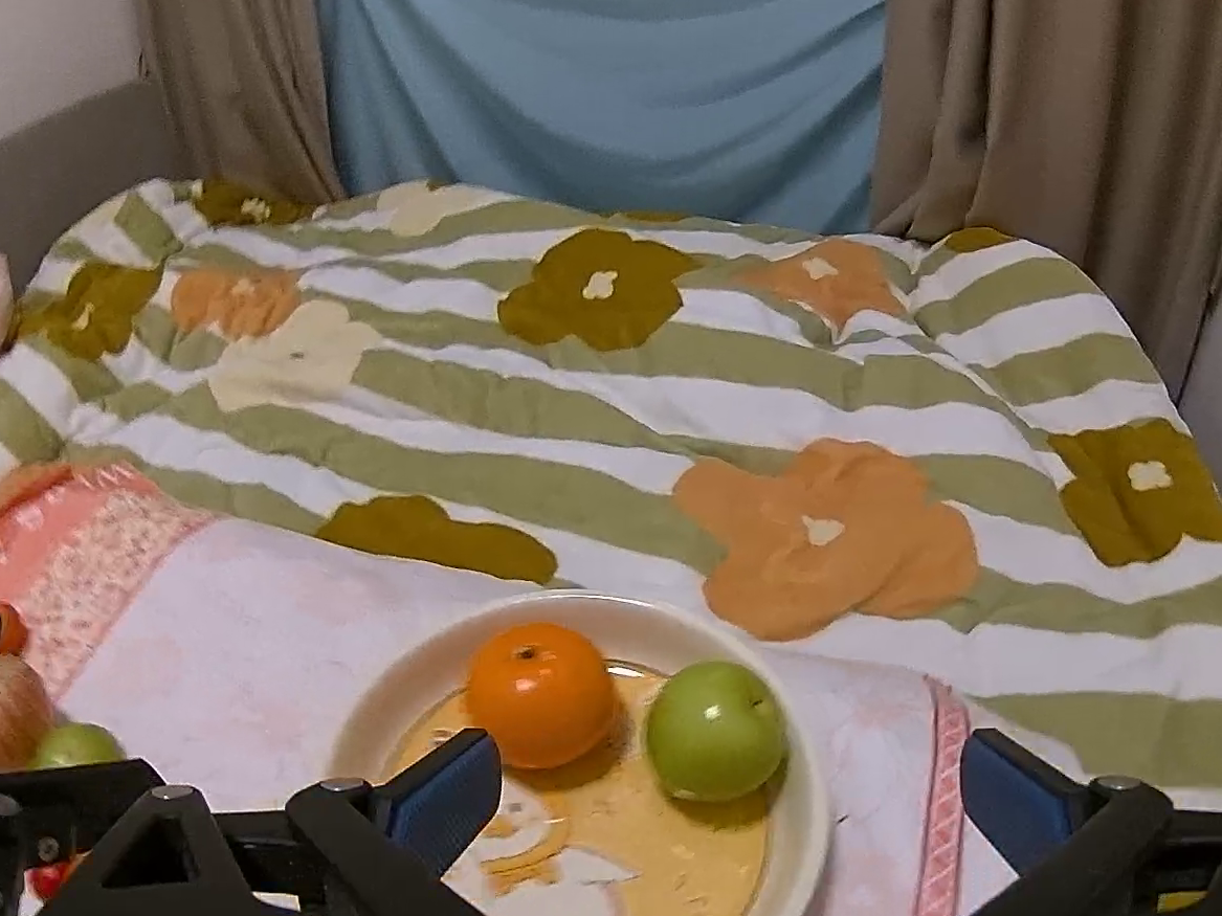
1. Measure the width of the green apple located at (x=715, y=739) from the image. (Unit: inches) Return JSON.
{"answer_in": 2.1}
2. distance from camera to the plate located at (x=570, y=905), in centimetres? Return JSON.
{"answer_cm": 26.9}
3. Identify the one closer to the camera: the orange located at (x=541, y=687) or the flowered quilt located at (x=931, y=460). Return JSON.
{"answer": "orange"}
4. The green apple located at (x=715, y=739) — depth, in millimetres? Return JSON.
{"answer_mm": 278}
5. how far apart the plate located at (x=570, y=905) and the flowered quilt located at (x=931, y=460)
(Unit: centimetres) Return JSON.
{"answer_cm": 58.7}
